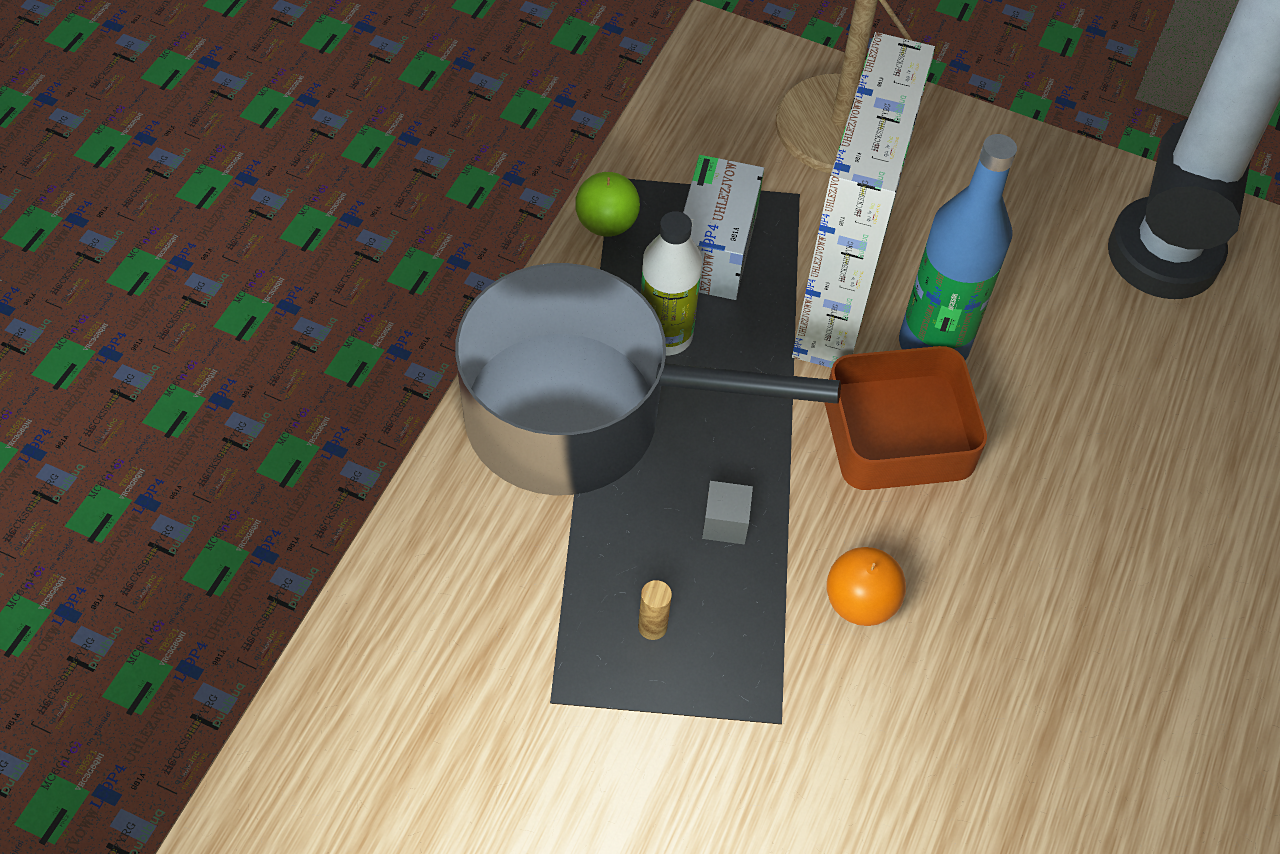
The depth of point (15, 0) minus the depth of the cylinder at (654, 609) comes out to 1.36 metres.
Of point (11, 737) and the cube at (727, 512), the lower depth value goes to the cube at (727, 512).
Point (935, 496) has a depth from the camera of 1.63 metres.
The bottle at (962, 257) appears at a camera distance of 1.56 metres.
The depth of point (511, 23) is 2.87 metres.
